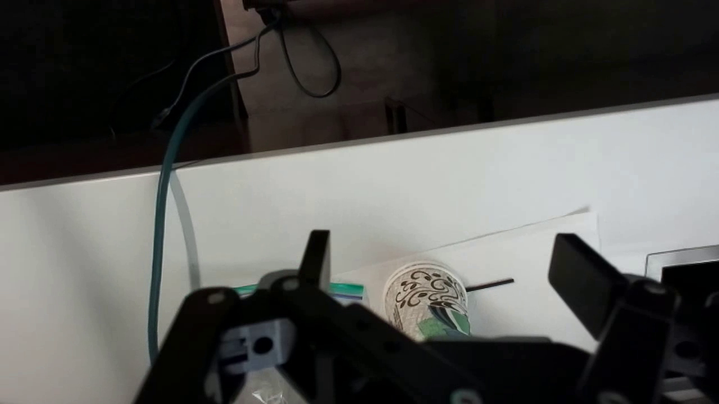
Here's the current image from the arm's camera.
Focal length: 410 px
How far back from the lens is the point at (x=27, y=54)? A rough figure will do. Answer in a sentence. The depth of the point at (x=27, y=54) is 117 centimeters.
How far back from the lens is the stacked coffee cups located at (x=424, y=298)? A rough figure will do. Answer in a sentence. The depth of the stacked coffee cups located at (x=424, y=298) is 37 centimeters.
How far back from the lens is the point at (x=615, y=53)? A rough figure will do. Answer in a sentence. The depth of the point at (x=615, y=53) is 118 centimeters.
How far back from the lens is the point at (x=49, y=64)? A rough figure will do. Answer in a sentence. The depth of the point at (x=49, y=64) is 118 centimeters.
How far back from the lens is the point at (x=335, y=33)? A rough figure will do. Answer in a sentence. The depth of the point at (x=335, y=33) is 115 centimeters.
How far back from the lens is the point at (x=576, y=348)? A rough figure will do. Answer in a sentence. The depth of the point at (x=576, y=348) is 9 centimeters.
